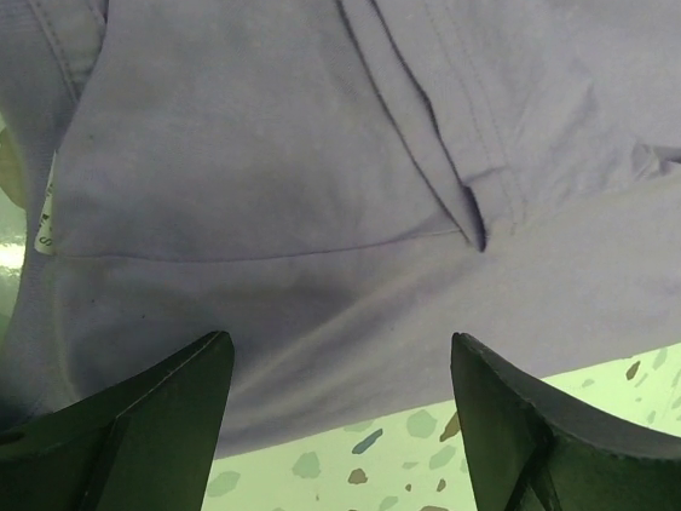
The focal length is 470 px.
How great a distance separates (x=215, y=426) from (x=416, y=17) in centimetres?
13.6

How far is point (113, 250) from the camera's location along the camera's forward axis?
0.468ft

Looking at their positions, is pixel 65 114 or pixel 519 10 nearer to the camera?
pixel 65 114

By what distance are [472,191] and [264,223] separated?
0.258 feet

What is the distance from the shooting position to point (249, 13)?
0.13 m

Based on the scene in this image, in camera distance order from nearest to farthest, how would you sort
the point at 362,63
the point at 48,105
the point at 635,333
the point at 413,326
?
1. the point at 48,105
2. the point at 362,63
3. the point at 413,326
4. the point at 635,333

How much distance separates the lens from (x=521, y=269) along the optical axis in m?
0.20

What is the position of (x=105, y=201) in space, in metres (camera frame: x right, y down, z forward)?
(-0.067, -0.015, 0.137)

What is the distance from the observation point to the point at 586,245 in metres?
0.21

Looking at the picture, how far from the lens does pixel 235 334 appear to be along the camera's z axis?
0.17 meters

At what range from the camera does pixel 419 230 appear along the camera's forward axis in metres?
0.17

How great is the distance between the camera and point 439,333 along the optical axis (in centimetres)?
19.7

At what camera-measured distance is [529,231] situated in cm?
19.3

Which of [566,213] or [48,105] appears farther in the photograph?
[566,213]

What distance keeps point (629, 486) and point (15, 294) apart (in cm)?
15.4

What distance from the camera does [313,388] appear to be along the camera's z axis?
0.610 feet

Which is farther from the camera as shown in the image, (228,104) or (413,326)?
(413,326)

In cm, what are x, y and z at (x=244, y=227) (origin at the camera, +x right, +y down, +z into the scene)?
(-3.0, -0.9, 15.3)

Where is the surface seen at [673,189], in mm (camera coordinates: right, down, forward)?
(156, -31, 212)

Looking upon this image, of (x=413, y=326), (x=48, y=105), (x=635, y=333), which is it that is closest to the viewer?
(x=48, y=105)

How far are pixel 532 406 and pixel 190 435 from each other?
0.256ft

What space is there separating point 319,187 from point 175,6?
0.06 m

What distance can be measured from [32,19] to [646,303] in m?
0.28
